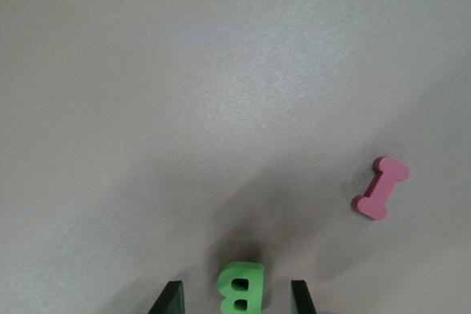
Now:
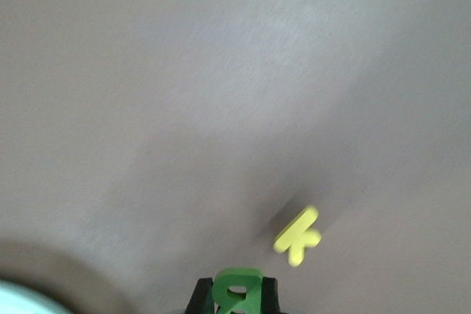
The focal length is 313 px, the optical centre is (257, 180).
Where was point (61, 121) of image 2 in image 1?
out of view
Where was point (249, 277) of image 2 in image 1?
moved
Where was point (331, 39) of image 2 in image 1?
[151, 204]
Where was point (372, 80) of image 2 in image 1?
[194, 251]
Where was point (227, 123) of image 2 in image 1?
[34, 274]
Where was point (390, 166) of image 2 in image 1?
out of view
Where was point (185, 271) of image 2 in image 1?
out of view
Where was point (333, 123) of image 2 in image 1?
[149, 289]
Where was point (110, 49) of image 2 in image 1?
out of view
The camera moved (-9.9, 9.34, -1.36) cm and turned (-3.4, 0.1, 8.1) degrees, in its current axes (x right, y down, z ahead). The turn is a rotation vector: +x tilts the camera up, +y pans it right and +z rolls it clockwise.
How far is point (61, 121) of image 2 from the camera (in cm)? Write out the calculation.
In image 1: out of view, so can't triangulate
Depth ≈ 18.7 cm
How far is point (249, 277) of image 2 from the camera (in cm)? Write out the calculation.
In image 1: it moved, so can't triangulate
Depth ≈ 14.9 cm
